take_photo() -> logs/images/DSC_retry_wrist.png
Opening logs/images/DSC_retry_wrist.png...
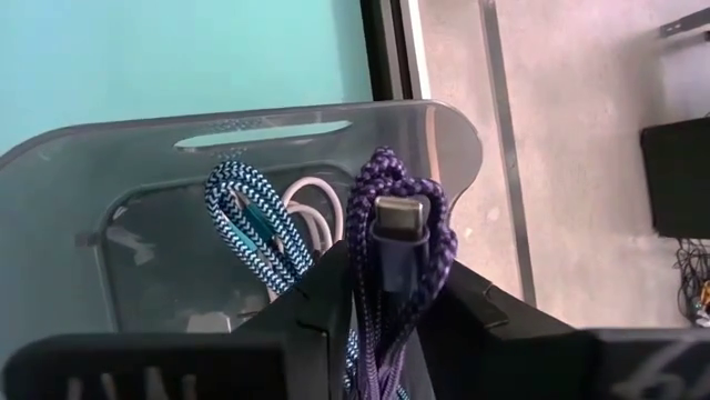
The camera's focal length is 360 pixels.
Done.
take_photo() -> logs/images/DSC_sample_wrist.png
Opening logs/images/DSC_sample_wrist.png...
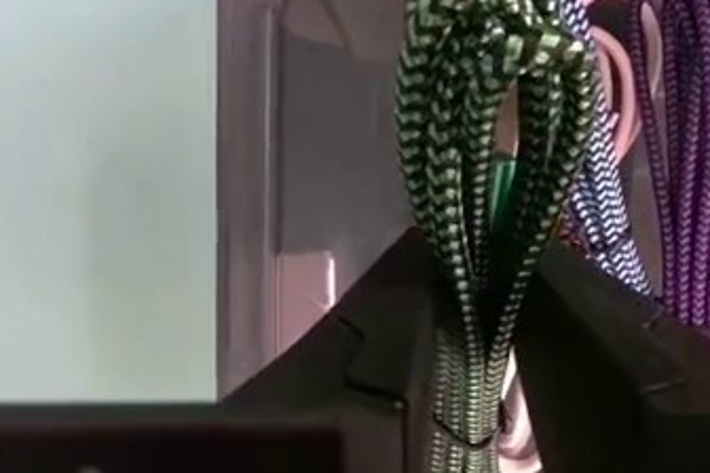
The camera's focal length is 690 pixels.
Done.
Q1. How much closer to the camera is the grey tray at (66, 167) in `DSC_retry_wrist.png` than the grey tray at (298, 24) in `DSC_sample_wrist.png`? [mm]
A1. 91

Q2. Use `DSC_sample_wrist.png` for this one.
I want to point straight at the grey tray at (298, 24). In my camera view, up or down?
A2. up

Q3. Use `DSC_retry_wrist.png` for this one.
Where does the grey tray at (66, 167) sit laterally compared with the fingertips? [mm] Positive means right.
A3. -74

